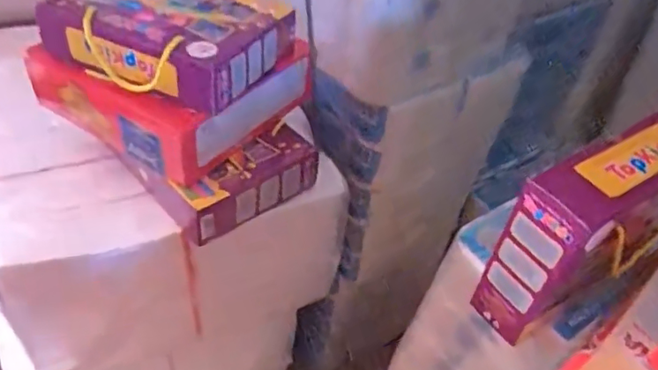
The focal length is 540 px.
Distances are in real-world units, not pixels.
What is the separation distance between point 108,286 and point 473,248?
1.523 feet

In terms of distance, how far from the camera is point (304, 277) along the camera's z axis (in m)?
0.94

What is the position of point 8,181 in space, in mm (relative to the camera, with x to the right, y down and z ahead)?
(-417, -4, 717)

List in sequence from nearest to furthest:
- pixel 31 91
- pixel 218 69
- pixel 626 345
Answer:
pixel 626 345
pixel 218 69
pixel 31 91

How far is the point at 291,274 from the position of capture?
0.93 m

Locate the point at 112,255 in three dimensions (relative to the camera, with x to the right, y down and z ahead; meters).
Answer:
(-0.266, 0.086, 0.679)

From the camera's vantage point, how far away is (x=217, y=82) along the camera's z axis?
0.60m

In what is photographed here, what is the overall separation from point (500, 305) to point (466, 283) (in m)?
0.12

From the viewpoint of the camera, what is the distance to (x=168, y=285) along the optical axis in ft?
2.43

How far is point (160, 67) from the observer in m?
0.60

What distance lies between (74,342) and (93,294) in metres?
0.07

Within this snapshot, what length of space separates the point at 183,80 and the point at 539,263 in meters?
0.42

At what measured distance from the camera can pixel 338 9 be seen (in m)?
0.81

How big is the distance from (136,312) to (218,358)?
201mm

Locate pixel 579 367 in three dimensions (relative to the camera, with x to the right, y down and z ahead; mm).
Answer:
(237, 173, 514)

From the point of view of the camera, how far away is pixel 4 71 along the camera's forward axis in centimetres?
90.0

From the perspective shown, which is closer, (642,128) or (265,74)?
(642,128)

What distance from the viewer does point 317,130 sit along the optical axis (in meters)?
0.79

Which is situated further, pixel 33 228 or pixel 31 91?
pixel 31 91

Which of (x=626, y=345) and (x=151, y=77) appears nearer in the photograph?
(x=626, y=345)

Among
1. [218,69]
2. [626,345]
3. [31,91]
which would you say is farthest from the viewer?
[31,91]

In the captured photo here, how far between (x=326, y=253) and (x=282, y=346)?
0.756 ft

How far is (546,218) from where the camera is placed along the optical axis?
1.514 feet
